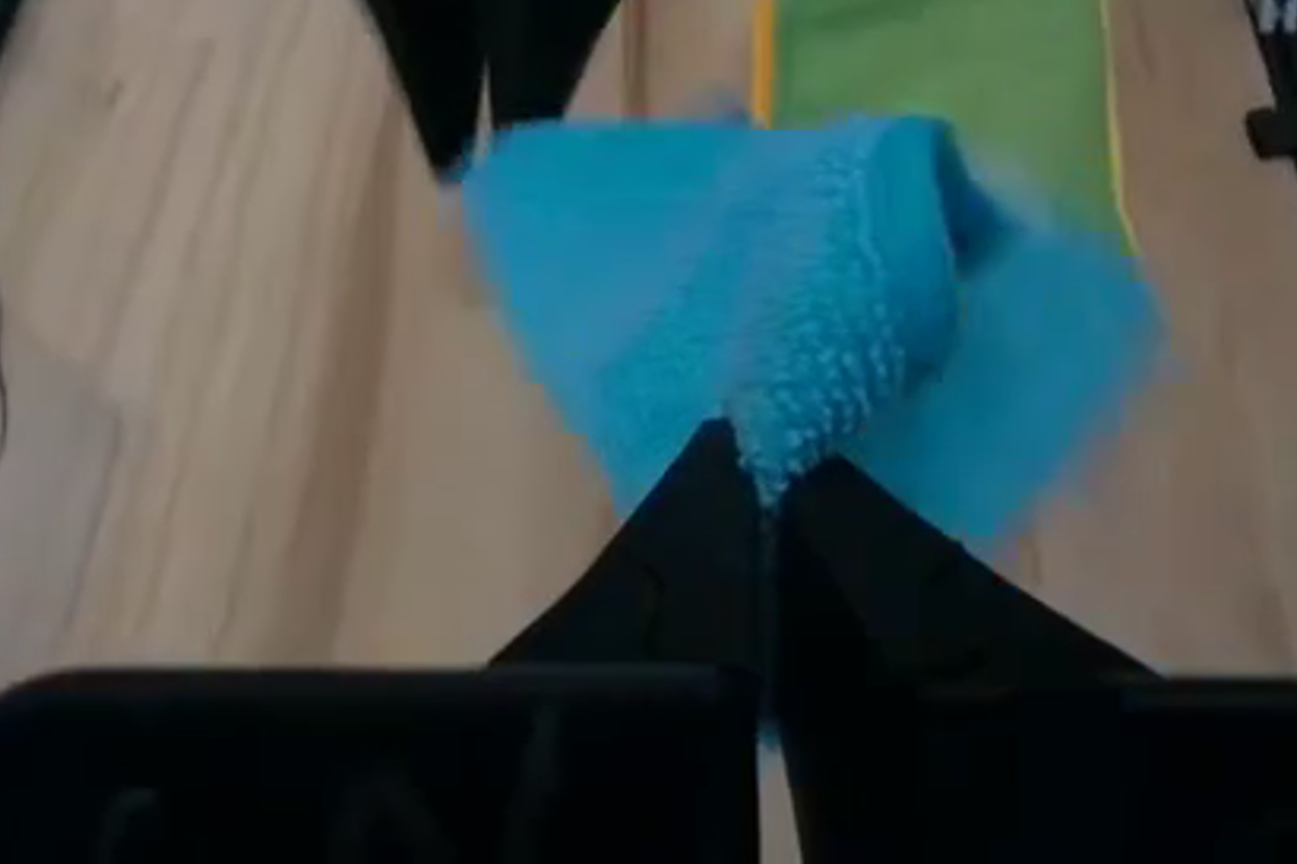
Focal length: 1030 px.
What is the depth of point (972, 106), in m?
0.519
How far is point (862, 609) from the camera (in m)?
0.067
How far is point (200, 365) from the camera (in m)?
0.500
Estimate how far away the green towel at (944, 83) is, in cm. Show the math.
Physical size: about 17.1 cm
Edge pixels: (773, 83), (1108, 83)
Size in pixels = 1108 - 773 = 335 px
Distance from the camera = focal length * physical size / size in pixels = 1030 * 17.1 / 335 = 52.6 cm
